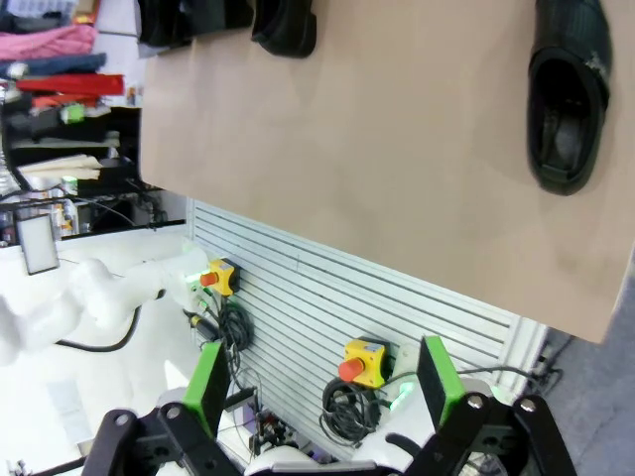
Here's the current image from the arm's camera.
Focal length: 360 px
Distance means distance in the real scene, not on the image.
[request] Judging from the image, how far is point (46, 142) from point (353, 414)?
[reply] 2.028 m
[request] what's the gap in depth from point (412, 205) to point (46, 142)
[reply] 1.079 m
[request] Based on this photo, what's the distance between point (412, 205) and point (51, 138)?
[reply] 2.024 m
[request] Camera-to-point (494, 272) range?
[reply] 0.399 m
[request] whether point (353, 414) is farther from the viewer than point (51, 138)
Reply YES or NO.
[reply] NO
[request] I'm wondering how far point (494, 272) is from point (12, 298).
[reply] 1.389 m
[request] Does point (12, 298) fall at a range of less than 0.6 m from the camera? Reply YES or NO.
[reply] NO
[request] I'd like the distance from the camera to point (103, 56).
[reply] 1.602 m
